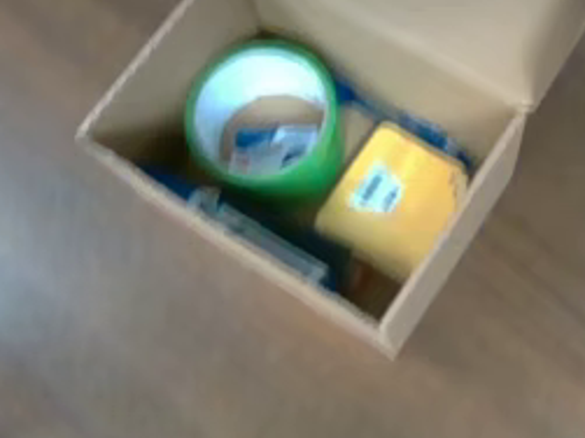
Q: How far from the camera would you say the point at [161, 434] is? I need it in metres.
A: 0.458 m from the camera.
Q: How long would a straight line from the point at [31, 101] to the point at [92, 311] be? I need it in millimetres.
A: My estimate is 155 mm.
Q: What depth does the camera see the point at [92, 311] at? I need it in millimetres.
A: Approximately 489 mm.
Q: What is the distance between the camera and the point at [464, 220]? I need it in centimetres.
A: Approximately 38.2 cm.
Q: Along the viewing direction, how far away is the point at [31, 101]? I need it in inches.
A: 21.3 in from the camera.
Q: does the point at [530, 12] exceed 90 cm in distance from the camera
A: No
